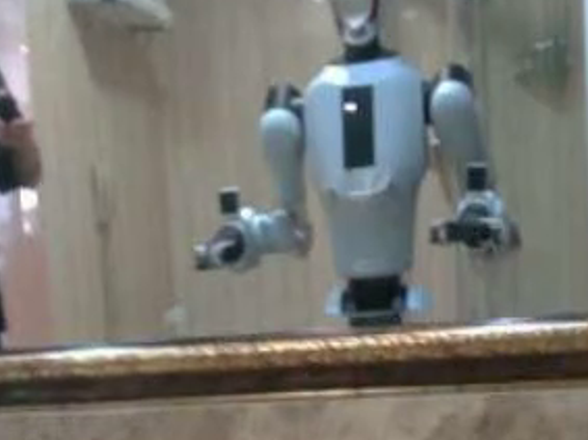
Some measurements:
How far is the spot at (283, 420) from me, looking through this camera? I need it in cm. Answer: 73.3
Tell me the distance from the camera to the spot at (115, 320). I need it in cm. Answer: 270.8
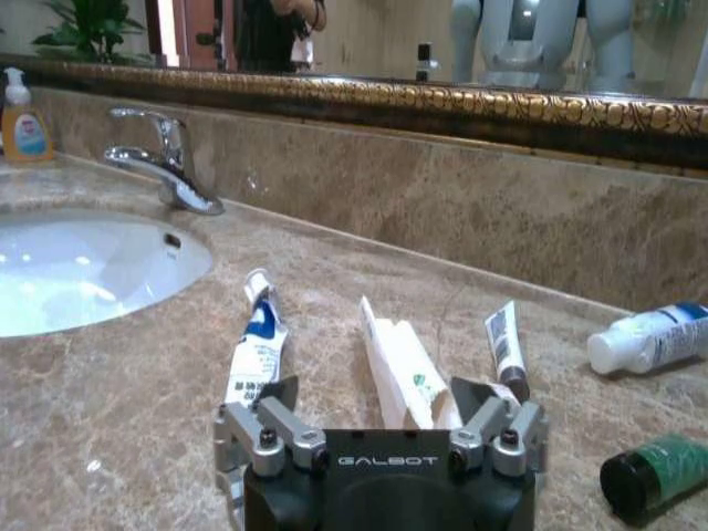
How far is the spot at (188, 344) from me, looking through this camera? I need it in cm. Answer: 31.9
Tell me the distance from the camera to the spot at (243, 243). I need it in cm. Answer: 52.7
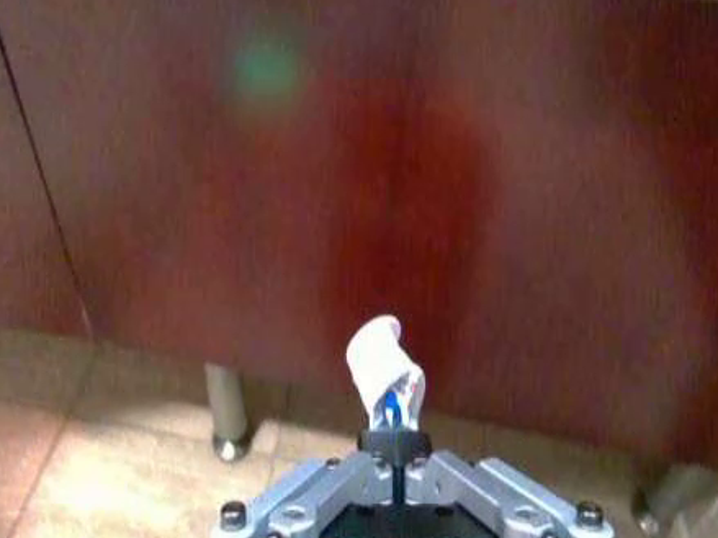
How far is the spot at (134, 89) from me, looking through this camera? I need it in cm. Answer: 40.9
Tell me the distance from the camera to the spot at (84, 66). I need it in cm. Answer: 40.4
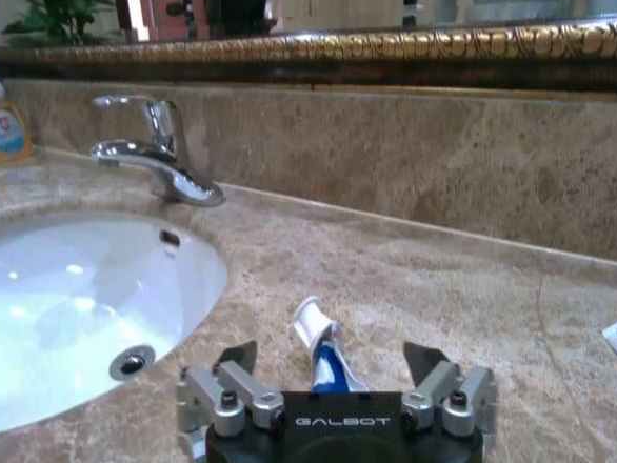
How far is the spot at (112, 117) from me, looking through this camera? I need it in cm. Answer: 72.7
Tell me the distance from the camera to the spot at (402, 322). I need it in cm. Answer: 29.3
